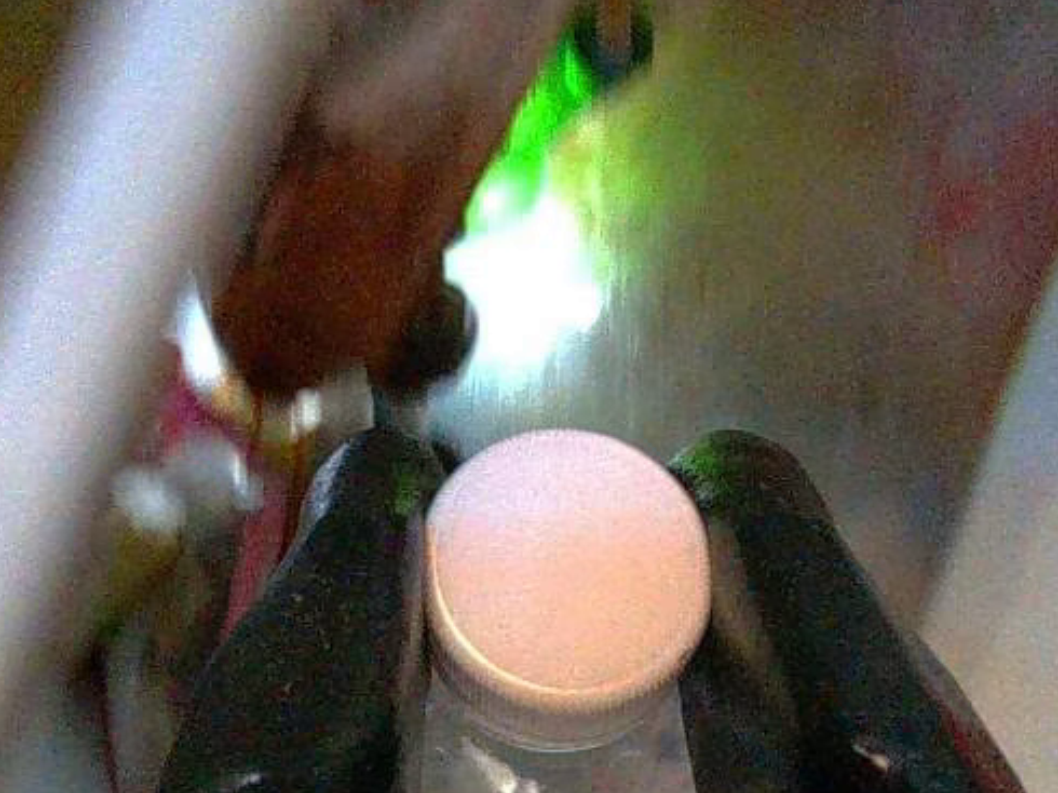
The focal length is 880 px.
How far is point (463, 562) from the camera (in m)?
0.081
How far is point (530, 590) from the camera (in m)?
0.079
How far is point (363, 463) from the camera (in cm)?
8.8
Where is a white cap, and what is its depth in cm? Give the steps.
Pixel: (566, 545)
Edge pixels: (568, 431), (568, 742)
Size in the image = 742 − 431 = 311 px
Real size ≈ 3.0 cm
Depth = focal length × real size / size in the image = 880 × 3.0 / 311 = 8.5 cm
